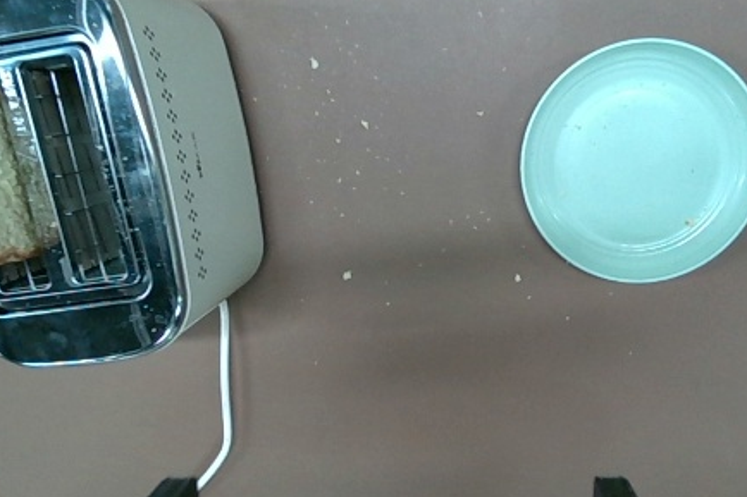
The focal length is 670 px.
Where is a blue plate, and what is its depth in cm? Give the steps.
Location: (644, 162)
Endpoints: (644, 40), (644, 281)
Apparent size = 281 - 40 = 241 px
Physical size ≈ 19.7 cm
Distance from the camera = focal length × physical size / apparent size = 670 × 19.7 / 241 = 54.8 cm
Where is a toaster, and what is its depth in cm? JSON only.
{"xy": [112, 73], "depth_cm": 39.0}
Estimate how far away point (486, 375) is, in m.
0.609
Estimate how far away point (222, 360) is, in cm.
61.6
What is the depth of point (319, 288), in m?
0.600
